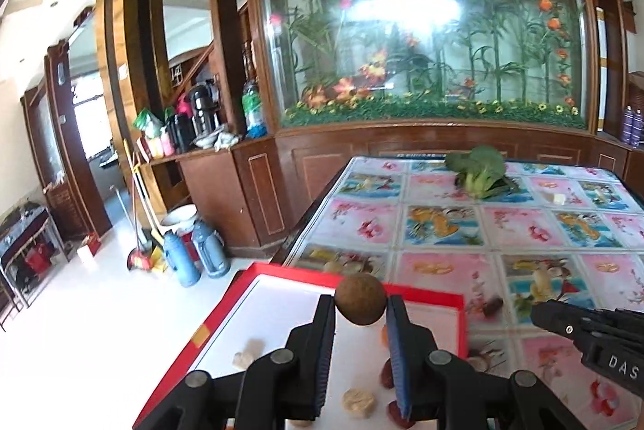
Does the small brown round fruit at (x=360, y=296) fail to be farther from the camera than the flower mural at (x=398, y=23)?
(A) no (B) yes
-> B
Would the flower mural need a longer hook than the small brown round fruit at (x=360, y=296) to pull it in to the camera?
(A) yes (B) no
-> A
